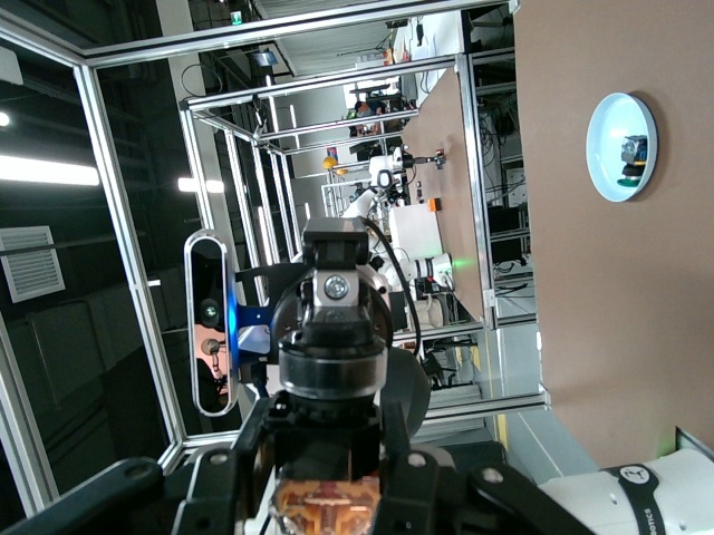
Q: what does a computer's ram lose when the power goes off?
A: the data stored in it
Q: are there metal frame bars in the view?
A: yes, several of them
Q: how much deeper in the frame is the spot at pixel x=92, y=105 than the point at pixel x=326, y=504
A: ~1040 millimeters
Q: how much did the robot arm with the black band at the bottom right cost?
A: i can't tell its price from a photo.
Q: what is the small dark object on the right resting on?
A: it's on a round white plate on the brown tabletop.
